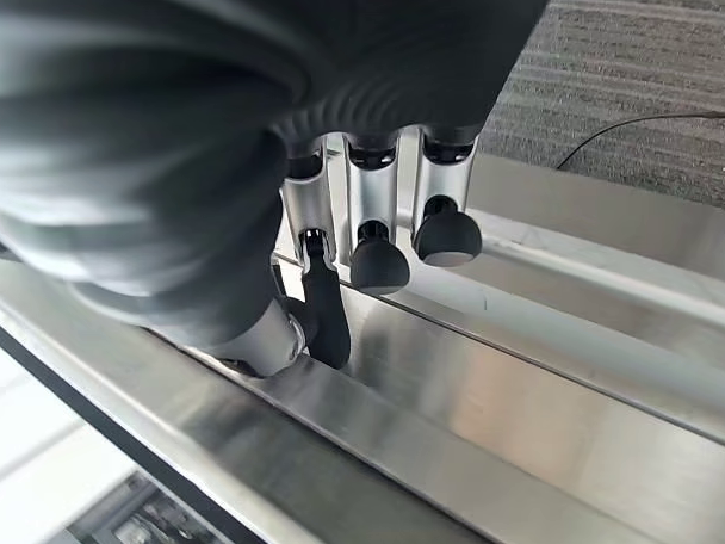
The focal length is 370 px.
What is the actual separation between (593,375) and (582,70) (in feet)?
2.34

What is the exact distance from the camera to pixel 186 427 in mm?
98

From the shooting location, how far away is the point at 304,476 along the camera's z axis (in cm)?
9.0

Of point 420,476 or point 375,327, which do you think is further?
point 375,327

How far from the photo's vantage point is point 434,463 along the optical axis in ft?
0.31

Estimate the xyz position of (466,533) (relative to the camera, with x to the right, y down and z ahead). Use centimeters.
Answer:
(2.4, 6.0, 8.5)

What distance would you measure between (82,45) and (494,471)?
0.11 metres

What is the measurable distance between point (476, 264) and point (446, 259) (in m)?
0.01

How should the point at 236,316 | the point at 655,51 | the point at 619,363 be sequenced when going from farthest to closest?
the point at 655,51
the point at 619,363
the point at 236,316

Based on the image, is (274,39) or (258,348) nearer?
(274,39)

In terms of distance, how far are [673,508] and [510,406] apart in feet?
0.15

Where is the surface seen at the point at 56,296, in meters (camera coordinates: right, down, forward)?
(-0.113, 0.009, 0.136)

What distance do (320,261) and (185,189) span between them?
0.336 feet

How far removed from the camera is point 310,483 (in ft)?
0.29

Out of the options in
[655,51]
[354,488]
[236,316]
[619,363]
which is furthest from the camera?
[655,51]

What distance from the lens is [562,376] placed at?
129 mm

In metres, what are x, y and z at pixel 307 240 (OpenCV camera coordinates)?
(-0.021, -0.012, 0.144)

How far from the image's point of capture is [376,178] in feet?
0.41

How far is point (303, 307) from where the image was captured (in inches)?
4.92

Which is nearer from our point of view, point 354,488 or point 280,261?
point 354,488

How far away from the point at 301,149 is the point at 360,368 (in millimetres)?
67

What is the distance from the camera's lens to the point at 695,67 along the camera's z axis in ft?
2.01

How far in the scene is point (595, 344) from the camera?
126mm
